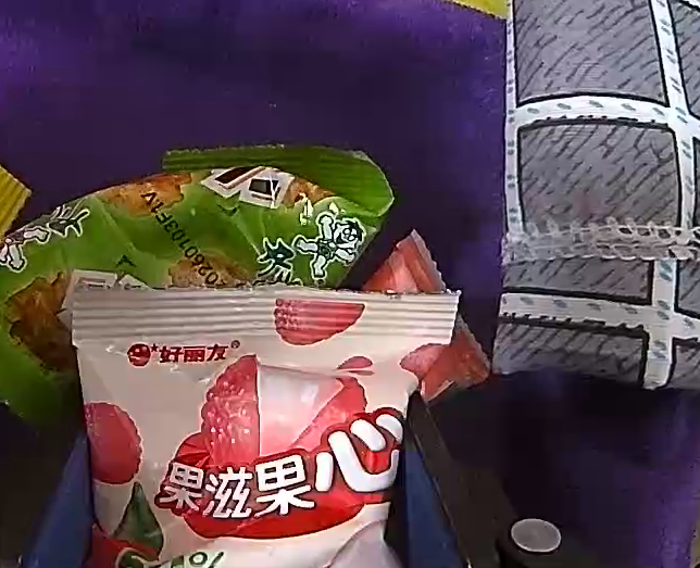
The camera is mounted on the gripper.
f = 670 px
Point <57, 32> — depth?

I'd estimate 6.8 in.

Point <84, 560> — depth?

I'd estimate 3.5 in.

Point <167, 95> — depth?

I'd estimate 6.9 in.

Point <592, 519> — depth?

I'd estimate 5.0 in.

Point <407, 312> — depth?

I'd estimate 4.6 in.

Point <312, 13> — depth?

I'd estimate 6.3 in.

